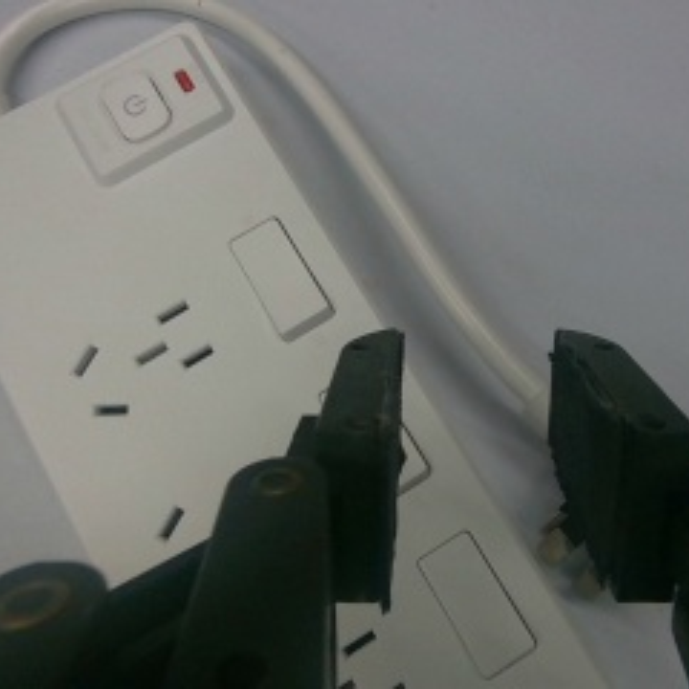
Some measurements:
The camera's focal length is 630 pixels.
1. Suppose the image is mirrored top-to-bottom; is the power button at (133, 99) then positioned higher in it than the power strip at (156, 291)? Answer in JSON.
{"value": "no"}
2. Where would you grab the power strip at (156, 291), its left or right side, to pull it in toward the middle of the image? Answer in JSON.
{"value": "right"}
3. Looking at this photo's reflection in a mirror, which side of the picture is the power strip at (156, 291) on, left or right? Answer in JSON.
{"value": "right"}
